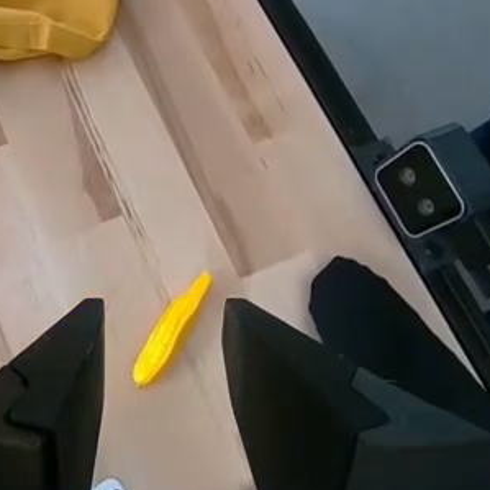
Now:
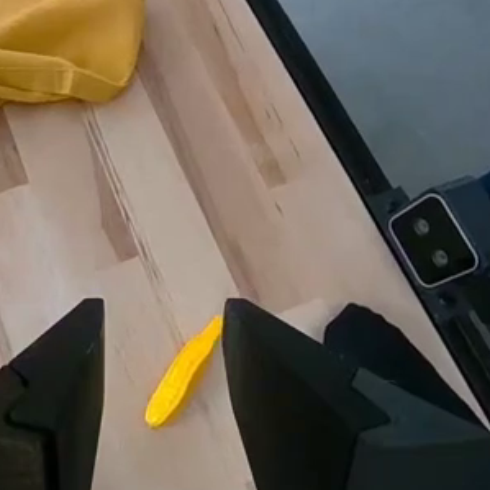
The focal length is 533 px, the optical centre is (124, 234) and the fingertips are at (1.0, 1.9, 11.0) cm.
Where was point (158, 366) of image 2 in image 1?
[144, 324]
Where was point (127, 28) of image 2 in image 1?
out of view
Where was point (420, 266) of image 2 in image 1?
[406, 216]
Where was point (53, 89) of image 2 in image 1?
[29, 45]
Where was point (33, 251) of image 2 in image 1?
[14, 213]
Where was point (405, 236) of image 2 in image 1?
[391, 187]
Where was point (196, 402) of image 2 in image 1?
[184, 358]
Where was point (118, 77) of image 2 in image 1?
[96, 32]
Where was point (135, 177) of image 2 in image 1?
[116, 134]
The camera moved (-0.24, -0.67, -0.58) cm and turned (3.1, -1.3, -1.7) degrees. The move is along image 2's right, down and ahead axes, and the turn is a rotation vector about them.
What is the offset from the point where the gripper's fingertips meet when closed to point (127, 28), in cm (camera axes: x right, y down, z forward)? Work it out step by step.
Same point in image 1: out of view, so can't triangulate
Depth by eye ~ 33.3 cm
Right of the camera = (x - centre x) * depth / focal length = (127 - 124) * 33.3 / 533 = 0.2 cm
Down from the camera = (y - centre y) * depth / focal length = (28 - 234) * 33.3 / 533 = -12.9 cm
From the fingertips = (right, down, depth) - fingertips = (0.2, -12.9, 33.3) - (1.0, 1.9, 11.0) = (-0.8, -14.8, 22.3) cm
If I closed now, would that point be between the fingertips? no
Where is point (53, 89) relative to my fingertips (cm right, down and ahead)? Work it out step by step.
Same point in image 1: (29, 45)
Lens distortion: small
With the camera's turn undone = (29, 45) rotated by (-3.1, 1.3, 1.7) degrees = (48, 75)
Disparity in y = 75 - 89 = -14 px
Pixels from centre = 75 - 234 = -159 px
Depth = (focal length * move down - pixels from centre * move ahead) / disparity = (533 * (-0.67) - (-159) * (-0.58)) / (-14) = (-357.11 - 92.22) / (-14) = -449.33 / (-14) = 32.1 cm
Right of the camera = (x - centre x) * depth / focal length = (53 - 124) * 32.1 / 533 = -4.3 cm
Down from the camera = (y - centre y) * depth / focal length = (89 - 234) * 32.1 / 533 = -8.7 cm
From the fingertips = (right, down, depth) - fingertips = (-4.3, -8.7, 32.1) - (1.0, 1.9, 11.0) = (-5.3, -10.6, 21.1) cm
If I closed now, would that point be between the fingertips? no
